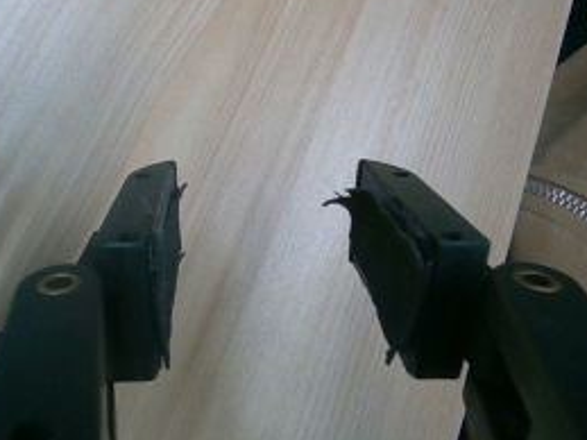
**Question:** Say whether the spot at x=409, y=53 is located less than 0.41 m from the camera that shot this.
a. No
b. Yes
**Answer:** b

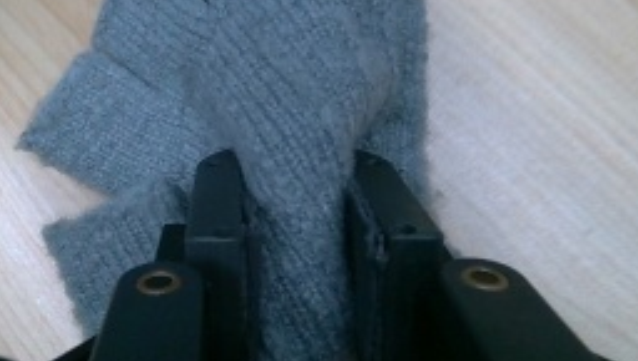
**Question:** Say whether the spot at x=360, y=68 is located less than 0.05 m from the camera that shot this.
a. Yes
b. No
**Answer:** b

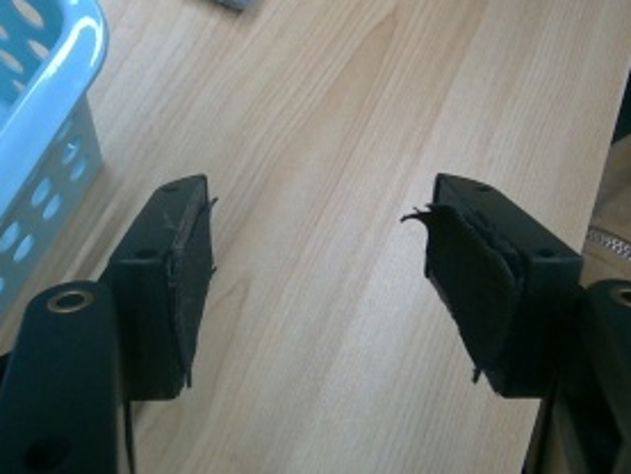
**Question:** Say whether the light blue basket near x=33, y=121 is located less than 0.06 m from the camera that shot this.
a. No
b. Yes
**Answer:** a

